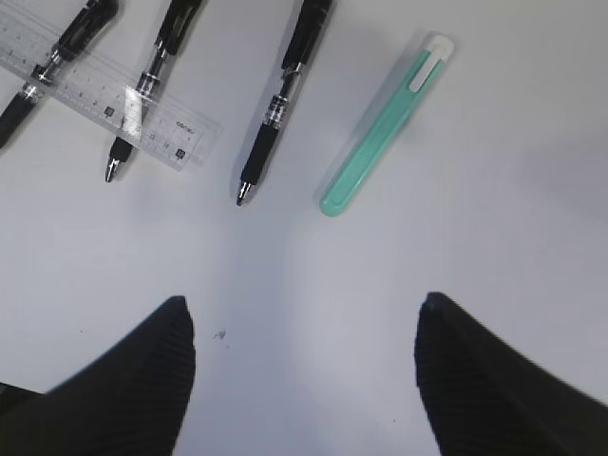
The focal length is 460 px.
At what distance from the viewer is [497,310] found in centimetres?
30.1

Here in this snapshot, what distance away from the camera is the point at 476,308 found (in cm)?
30.1

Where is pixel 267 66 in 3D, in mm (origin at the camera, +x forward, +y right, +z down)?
(294, -24, -91)

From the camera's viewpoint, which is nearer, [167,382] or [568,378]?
[167,382]

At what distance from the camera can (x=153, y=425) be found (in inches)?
3.57

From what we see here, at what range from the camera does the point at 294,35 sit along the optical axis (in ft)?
0.93

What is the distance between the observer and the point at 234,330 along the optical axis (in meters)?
0.31

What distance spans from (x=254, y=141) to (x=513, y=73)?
0.17 m

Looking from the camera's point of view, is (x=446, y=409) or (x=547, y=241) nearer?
(x=446, y=409)

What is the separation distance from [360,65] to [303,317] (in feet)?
0.54

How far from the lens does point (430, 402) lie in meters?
0.11

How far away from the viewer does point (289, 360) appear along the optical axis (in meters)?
0.31

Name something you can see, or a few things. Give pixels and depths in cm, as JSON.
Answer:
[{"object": "green utility knife", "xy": [385, 124], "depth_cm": 28.6}]

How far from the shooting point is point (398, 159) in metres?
0.29

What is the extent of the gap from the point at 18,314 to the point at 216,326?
13.3 centimetres

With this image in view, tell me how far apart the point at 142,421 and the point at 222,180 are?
0.737ft

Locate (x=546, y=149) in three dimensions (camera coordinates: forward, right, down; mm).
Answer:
(291, 149, -37)
